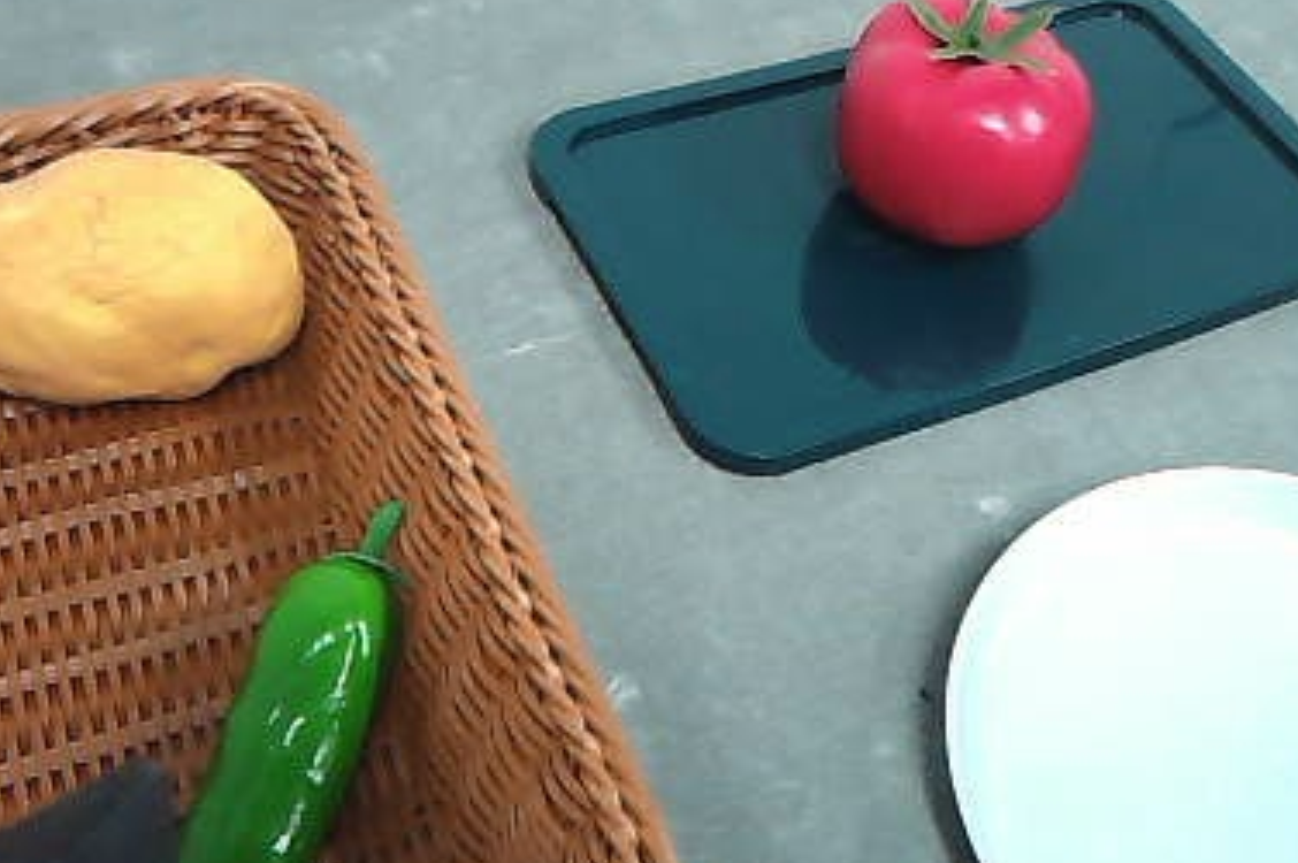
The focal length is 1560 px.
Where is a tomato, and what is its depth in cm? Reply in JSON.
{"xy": [964, 105], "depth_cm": 47.8}
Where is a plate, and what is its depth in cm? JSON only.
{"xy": [1171, 657], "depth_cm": 42.7}
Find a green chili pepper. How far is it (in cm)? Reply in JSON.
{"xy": [291, 747], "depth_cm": 34.4}
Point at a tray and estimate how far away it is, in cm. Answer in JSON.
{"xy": [806, 333], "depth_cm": 49.4}
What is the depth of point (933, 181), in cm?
49.0
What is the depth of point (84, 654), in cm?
38.6
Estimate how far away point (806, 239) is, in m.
0.522
